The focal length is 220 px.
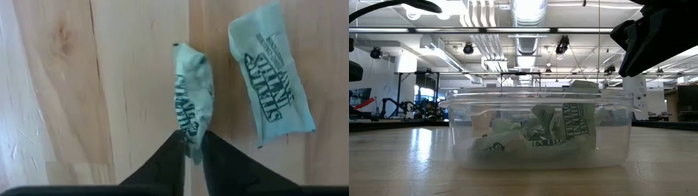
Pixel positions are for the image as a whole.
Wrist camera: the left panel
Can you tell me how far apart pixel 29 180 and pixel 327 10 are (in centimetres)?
18.7

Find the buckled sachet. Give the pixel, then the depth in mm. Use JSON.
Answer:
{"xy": [191, 128], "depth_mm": 99}

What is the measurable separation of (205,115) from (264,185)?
45mm

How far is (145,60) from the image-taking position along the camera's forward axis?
11.0cm

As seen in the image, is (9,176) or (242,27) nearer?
(242,27)

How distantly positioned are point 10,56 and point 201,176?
0.12 meters

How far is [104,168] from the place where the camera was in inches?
5.05

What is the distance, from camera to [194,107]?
0.10 meters

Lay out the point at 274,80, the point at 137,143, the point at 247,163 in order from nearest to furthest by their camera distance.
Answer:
the point at 247,163, the point at 274,80, the point at 137,143

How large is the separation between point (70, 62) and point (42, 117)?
0.04 metres

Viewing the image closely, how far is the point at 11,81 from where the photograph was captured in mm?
120

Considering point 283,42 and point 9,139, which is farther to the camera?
point 9,139

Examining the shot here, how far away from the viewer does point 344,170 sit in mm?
113

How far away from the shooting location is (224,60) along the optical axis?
0.347 ft

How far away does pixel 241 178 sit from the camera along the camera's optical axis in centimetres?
6.1

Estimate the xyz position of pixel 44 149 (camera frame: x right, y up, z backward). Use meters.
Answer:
(-0.077, -0.031, -0.129)

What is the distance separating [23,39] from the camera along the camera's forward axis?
4.46 inches

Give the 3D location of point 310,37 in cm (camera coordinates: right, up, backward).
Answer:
(6.2, 2.7, -9.9)
